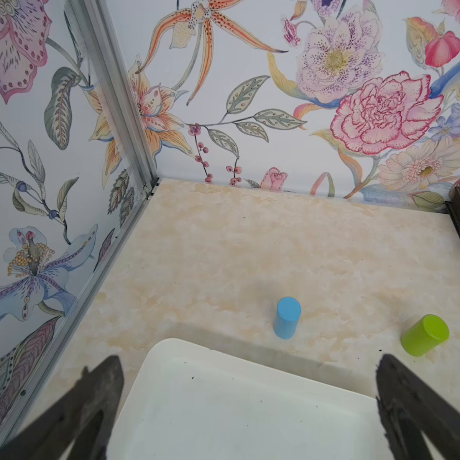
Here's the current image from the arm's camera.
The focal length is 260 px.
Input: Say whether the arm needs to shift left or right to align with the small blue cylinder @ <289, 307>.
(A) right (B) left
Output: A
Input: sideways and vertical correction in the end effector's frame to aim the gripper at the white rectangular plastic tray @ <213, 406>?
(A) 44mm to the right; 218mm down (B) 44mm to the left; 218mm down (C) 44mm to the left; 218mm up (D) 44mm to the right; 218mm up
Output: B
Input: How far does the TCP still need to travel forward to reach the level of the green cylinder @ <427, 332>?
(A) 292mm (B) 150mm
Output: B
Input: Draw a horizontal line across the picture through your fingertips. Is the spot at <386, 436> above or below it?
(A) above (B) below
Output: B
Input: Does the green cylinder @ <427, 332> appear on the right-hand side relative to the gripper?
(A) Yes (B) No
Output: A
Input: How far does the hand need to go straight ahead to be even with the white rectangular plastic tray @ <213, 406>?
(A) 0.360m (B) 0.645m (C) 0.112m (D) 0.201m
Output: C
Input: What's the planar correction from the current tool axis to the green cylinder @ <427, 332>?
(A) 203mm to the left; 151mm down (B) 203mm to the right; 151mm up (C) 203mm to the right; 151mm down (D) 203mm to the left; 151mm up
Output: C
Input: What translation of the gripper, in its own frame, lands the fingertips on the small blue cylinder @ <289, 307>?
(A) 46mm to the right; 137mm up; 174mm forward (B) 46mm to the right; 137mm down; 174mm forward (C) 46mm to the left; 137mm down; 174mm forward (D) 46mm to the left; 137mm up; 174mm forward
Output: B
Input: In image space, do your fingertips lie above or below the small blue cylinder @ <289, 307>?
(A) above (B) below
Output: B
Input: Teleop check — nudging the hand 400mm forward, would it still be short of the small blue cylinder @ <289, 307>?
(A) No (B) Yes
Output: A
